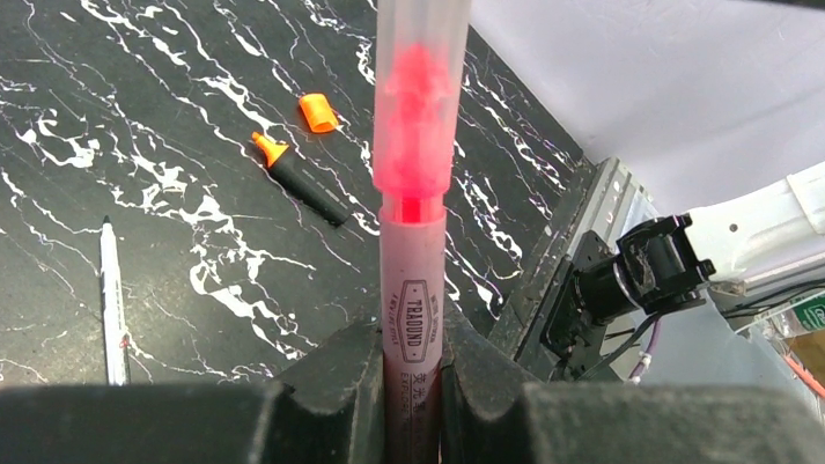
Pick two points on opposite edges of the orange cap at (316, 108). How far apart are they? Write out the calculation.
Actual size ≈ 3.6 cm
Edges: (310, 94), (327, 132)
Size in pixels = √((327 - 310)² + (132 - 94)²) = 42 px
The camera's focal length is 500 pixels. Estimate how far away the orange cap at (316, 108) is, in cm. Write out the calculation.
Distance from the camera = focal length · actual size / size in pixels = 500 · 3.6 / 42 = 42.9 cm
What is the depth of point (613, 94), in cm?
70.3
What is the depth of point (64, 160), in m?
0.314
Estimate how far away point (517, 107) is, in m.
0.676
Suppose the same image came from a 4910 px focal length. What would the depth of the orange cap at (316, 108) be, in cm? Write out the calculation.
Distance from the camera = focal length · actual size / size in pixels = 4910 · 3.6 / 42 = 420.9 cm
